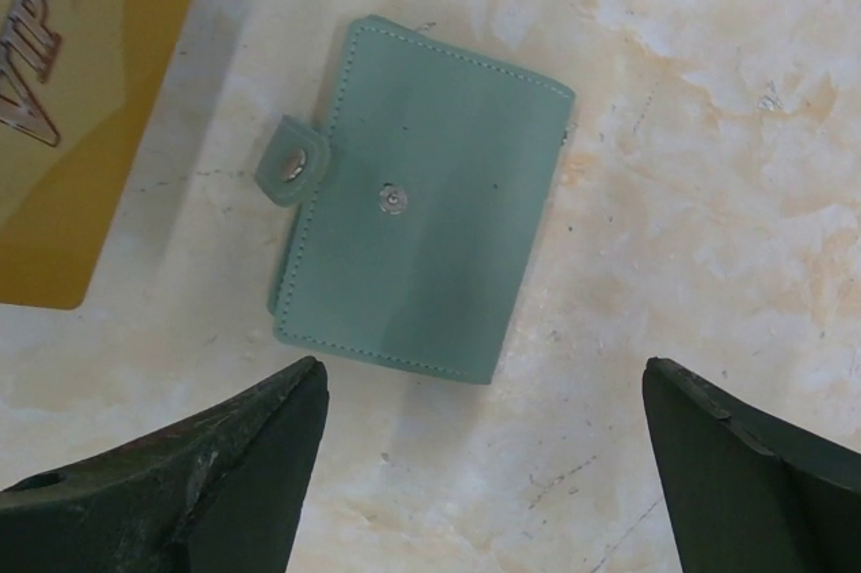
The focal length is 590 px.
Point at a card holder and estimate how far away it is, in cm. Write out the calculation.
Position in the image: (423, 201)
Edge pixels: (349, 356), (446, 44)
Size in the image = sqrt((446 - 349)**2 + (356 - 44)**2) = 327 px
True size ~ 10.3 cm
Depth = focal length * true size / size in the image = 590 * 10.3 / 327 = 18.6 cm
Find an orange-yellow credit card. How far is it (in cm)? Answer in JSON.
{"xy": [41, 134], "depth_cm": 11.9}
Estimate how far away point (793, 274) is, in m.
0.247
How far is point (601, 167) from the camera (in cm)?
22.0
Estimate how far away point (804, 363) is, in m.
0.252
